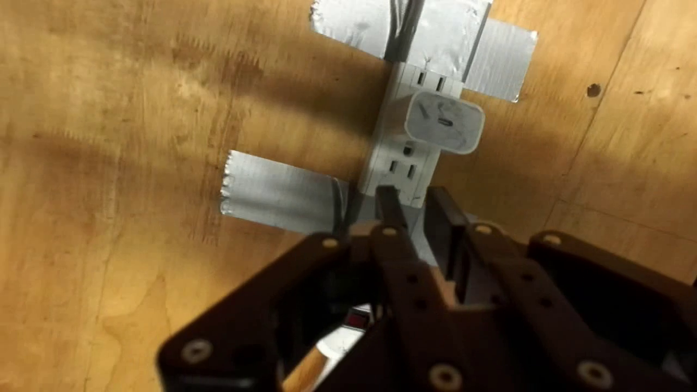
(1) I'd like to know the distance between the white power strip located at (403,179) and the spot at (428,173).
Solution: 1.7 centimeters
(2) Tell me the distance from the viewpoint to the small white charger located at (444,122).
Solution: 21.0 centimeters
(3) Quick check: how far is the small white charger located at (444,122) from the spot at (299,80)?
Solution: 11.0 centimeters
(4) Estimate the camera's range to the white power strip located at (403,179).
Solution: 26.2 centimeters
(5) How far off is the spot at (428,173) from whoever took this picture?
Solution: 26.3 centimeters
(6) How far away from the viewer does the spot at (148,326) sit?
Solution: 30.5 centimeters
